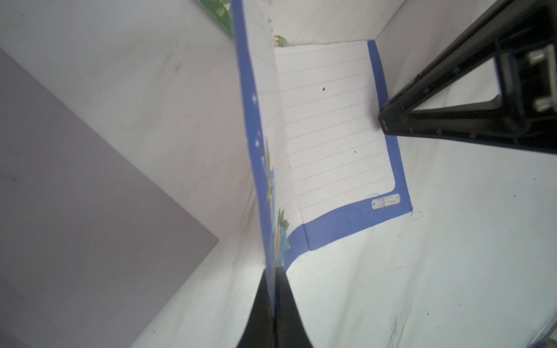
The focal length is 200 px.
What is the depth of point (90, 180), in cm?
11.6
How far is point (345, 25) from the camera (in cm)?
13.7
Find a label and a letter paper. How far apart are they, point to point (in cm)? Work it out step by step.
Label: pixel (385, 201), depth ≈ 15.1 cm
Letter paper: pixel (331, 120), depth ≈ 14.0 cm
Gap across the image ≈ 7.1 cm
Depth gap = 15.1 - 14.0 = 1.1 cm
Total distance = sqrt(gap across the image^2 + depth gap^2) = sqrt(7.1^2 + 1.1^2) = 7.2 cm
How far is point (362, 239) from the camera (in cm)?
14.9
